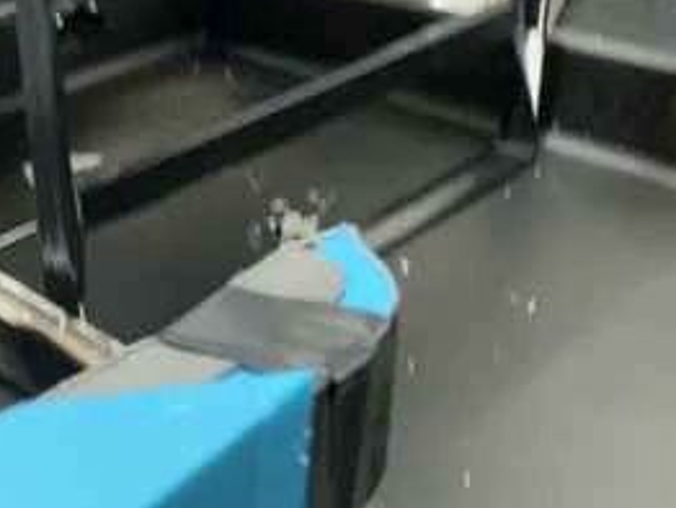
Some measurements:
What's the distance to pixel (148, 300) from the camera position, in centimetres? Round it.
39 cm
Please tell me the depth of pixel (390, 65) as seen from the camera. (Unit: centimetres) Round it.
40 cm
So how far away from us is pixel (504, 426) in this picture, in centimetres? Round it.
34 cm
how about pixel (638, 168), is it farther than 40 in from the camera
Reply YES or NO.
NO
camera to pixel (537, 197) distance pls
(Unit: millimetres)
464 mm
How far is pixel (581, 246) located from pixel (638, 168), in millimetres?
69 mm
